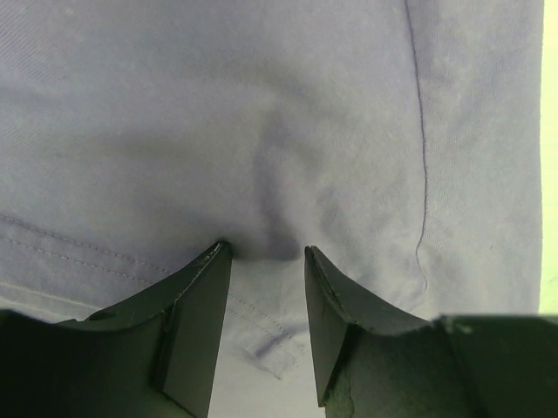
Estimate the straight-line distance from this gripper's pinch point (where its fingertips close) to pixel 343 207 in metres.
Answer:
0.040

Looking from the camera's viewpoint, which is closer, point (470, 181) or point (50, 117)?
point (50, 117)

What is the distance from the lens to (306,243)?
0.158 meters

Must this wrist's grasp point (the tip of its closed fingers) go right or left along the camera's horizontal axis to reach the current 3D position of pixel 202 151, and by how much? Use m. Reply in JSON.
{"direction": "left", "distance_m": 0.022}

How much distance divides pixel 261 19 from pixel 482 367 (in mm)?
117

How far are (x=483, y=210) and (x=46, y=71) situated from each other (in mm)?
199

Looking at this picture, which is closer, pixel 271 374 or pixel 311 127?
pixel 311 127

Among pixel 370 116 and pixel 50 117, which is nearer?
pixel 50 117

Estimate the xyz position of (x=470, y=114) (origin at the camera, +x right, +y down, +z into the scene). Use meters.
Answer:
(0.089, -0.045, 0.156)

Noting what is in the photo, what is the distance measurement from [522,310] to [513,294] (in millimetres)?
21

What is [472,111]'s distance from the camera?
0.511 ft

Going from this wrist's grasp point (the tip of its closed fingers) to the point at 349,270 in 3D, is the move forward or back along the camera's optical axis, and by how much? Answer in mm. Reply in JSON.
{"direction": "forward", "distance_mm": 21}

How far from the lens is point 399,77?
13.9 cm

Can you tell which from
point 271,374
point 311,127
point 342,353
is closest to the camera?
point 342,353

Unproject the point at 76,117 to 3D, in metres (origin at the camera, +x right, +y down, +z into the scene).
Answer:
(-0.065, -0.031, 0.110)

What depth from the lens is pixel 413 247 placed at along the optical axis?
179mm

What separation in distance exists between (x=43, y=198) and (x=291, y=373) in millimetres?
150

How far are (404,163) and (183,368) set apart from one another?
0.123 metres

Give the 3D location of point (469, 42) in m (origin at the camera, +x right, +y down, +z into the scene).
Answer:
(0.080, -0.071, 0.140)

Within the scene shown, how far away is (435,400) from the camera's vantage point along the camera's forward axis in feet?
0.113

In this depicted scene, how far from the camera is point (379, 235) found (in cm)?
16.7

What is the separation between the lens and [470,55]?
5.64 inches

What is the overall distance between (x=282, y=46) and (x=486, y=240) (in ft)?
0.502

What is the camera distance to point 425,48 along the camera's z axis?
0.448 feet

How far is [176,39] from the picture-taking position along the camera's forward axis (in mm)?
110

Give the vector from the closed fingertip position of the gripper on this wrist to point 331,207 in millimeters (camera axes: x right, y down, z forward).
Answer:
(29, -19, 4)

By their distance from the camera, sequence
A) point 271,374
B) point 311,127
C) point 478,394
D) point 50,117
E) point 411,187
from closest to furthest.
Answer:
1. point 478,394
2. point 50,117
3. point 311,127
4. point 411,187
5. point 271,374
